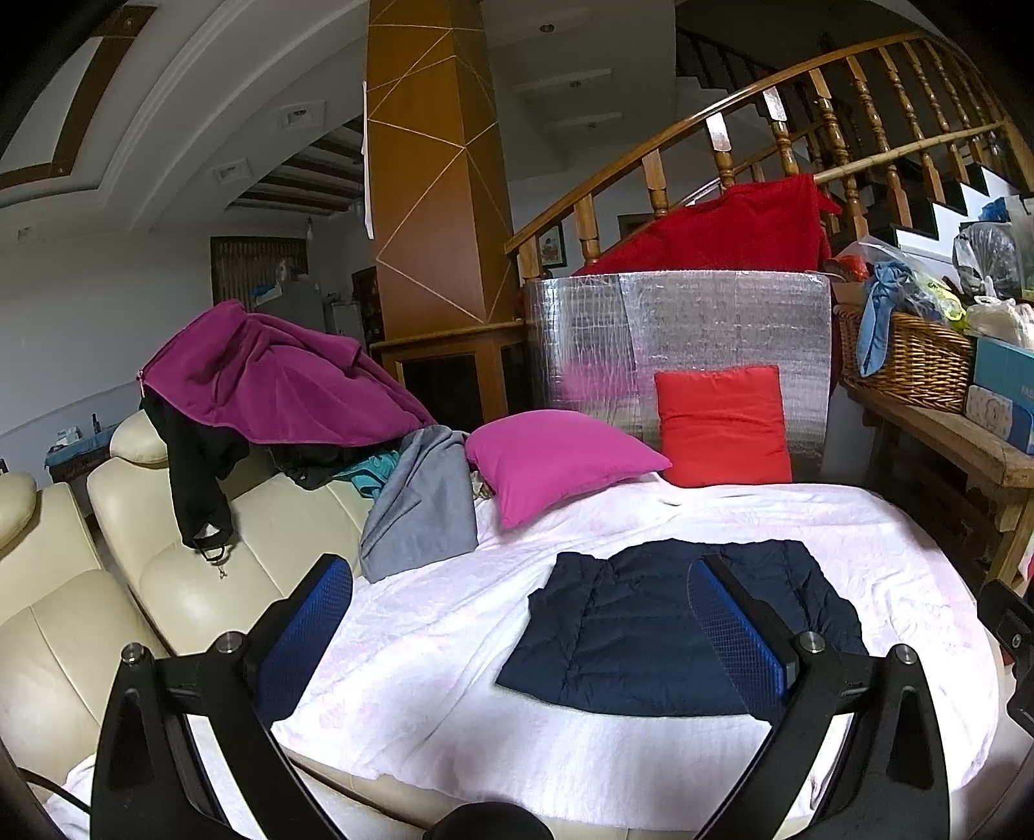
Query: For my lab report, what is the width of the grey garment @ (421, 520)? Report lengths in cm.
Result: 23.1
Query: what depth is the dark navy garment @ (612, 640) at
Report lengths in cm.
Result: 45.0
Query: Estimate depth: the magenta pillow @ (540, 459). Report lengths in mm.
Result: 828
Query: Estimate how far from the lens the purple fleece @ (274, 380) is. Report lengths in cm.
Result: 68.2
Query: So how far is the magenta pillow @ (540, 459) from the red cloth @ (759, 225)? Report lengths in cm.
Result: 100.3
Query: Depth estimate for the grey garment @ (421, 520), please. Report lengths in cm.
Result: 84.4
